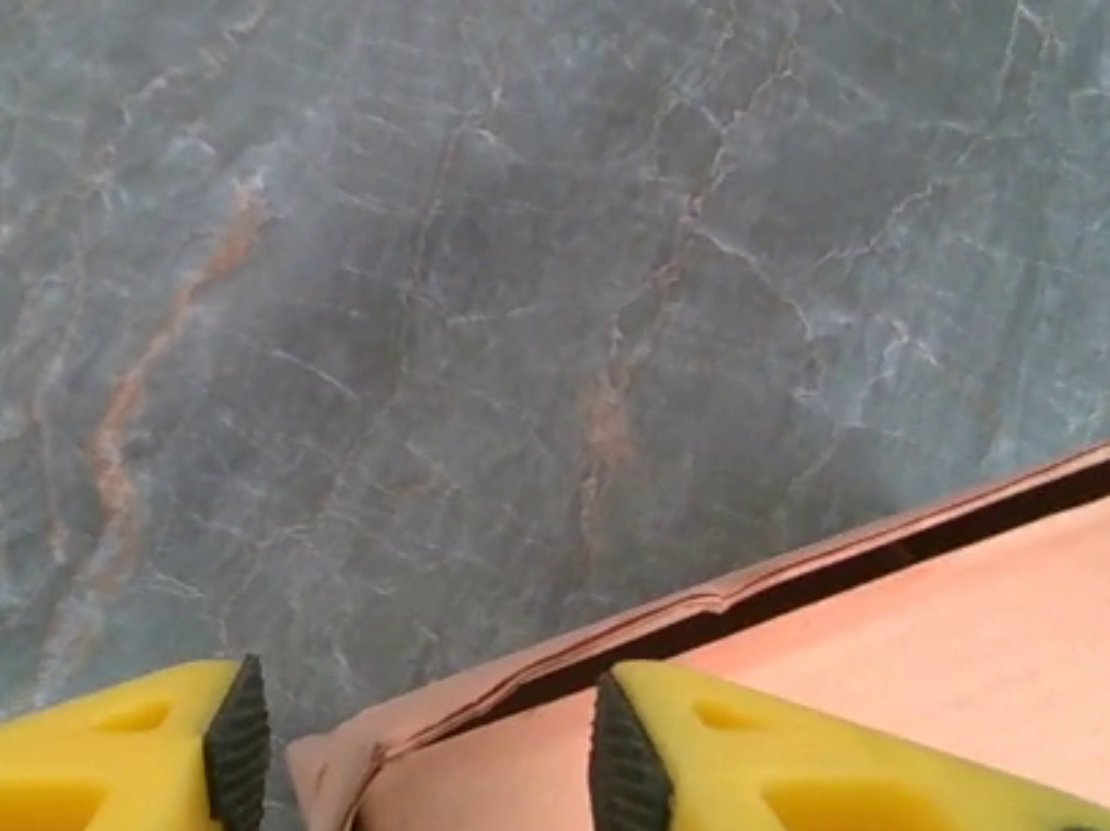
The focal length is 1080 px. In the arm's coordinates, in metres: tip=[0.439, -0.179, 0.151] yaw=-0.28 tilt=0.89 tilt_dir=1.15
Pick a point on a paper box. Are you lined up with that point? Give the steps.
Paper box: pixel (1078, 625)
Spot straight below the gripper: (373, 738)
Gap right in the picture ≈ 0.092 m
Gap up in the picture ≈ 0.013 m
Picture right, in the arm's axes = (cos(yaw), sin(yaw)) = (cos(-0.28), sin(-0.28)) = (0.961, -0.276)
Picture up, in the arm's axes = (-sin(yaw), cos(yaw)) = (0.276, 0.961)
Move = gap right * picture right + gap up * picture up = 0.092 * (0.961, -0.276) + 0.013 * (0.276, 0.961) = (0.092, -0.013) m
New position = tip + move = (0.439, -0.179) + (0.092, -0.013) = (0.531, -0.192) m
Distance to move = sqrt(0.092^2 + (-0.013)^2) = 0.093 m
Lined up (within 0.02 m)? 0.093 >= 0.02, so no
